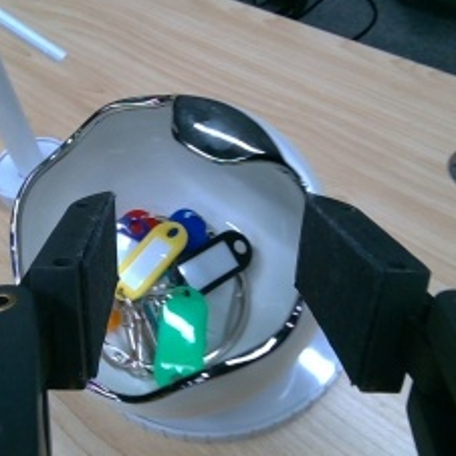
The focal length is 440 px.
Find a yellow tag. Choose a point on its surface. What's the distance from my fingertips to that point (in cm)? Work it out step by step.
Where the fingertips would meet: pixel (207, 239), depth: about 11.2 cm
Yellow tag: pixel (150, 257), depth: about 21.3 cm
Forward = object depth - fingertip depth = 21.3 - 11.2 = 10.1 cm
Right of the fingertips: about -2.0 cm
Down from the fingertips: about 1.5 cm
Straight-line distance = sqrt(forward^2 + right^2 + down^2) = sqrt(10.1^2 + (-2.0)^2 + 1.5^2) = 10.4 cm
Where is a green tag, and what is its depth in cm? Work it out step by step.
Pixel: (180, 333)
Edge pixels: (158, 333), (206, 339)
Apparent size = sqrt((206 - 158)^2 + (339 - 333)^2) = 48 px
True size: about 2.1 cm
Depth = focal length * true size / apparent size = 440 * 2.1 / 48 = 19.2 cm
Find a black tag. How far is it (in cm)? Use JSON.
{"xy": [212, 265], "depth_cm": 21.2}
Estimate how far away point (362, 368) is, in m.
0.078
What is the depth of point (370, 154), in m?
0.301
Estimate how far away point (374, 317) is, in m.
0.075
